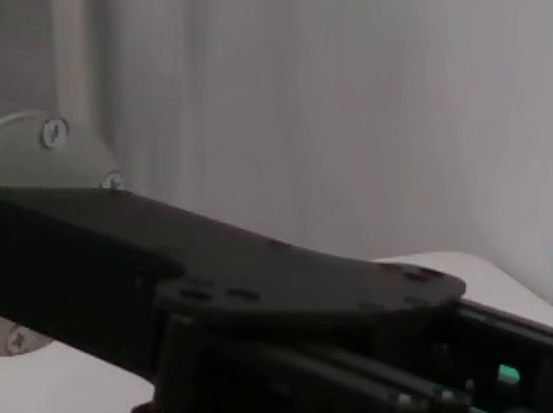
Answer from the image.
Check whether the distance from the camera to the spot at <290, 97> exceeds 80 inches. No.
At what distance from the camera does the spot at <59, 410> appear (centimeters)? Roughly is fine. Approximately 57 centimeters.
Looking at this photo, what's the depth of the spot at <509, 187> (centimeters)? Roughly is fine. Approximately 74 centimeters.
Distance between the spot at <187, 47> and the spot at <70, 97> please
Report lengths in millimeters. Approximately 270 millimeters.
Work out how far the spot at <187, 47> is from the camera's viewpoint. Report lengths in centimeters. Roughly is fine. Approximately 122 centimeters.
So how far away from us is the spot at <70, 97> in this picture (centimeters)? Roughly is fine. Approximately 144 centimeters.
